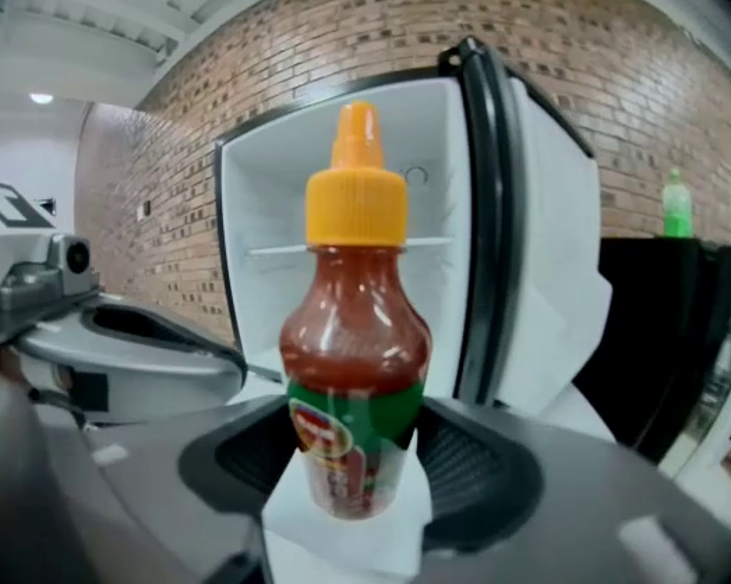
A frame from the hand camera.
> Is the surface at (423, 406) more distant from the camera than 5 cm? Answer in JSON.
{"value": true}
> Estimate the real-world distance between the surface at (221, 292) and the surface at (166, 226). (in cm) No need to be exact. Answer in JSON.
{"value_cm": 62}
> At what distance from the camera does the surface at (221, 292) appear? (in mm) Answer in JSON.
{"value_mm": 895}
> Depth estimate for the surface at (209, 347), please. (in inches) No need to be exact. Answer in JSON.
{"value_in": 3}
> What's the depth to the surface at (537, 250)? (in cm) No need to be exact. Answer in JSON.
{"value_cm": 19}
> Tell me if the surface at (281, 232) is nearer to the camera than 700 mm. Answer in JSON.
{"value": true}
